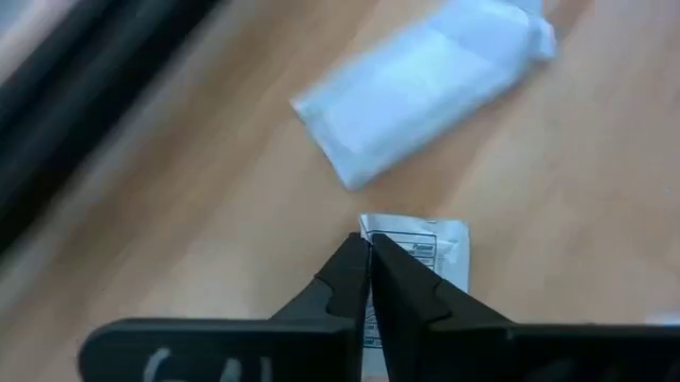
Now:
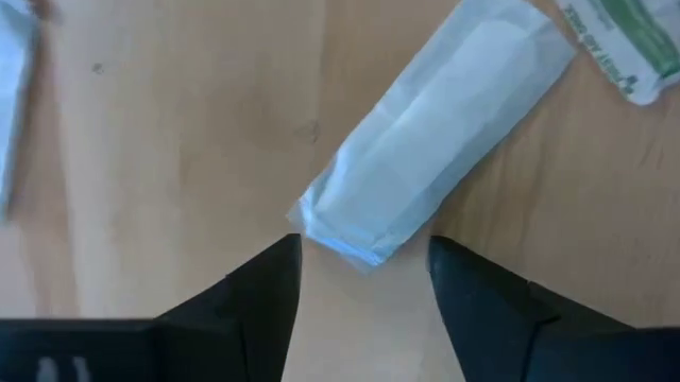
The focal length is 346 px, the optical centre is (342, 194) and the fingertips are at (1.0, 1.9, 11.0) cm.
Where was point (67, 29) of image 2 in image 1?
[551, 81]
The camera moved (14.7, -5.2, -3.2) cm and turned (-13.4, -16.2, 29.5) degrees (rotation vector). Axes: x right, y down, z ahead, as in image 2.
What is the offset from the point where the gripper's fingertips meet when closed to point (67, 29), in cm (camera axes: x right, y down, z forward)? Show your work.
Match in image 1: (551, 81)
Lens distortion: small
Without the rotation = (551, 81) rotated by (13.4, 16.2, -29.5) degrees = (613, -224)
Disparity in x = 613 - 67 = 546 px
Pixels from centre = 613 - 342 = 271 px
Depth = (focal length × move right - pixels from centre × move ahead) / disparity = (346 × 14.7 - 271 × (-3.2)) / 546 = (5086.2 - (-867.2)) / 546 = 5953.4 / 546 = 10.9 cm
Right of the camera ≈ -8.8 cm
Down from the camera ≈ -5.3 cm
From the fingertips = (right, down, depth) - fingertips = (-8.8, -5.3, 10.9) - (1.0, 1.9, 11.0) = (-9.8, -7.2, -0.1) cm
Would the fingertips close on that exact spot? no
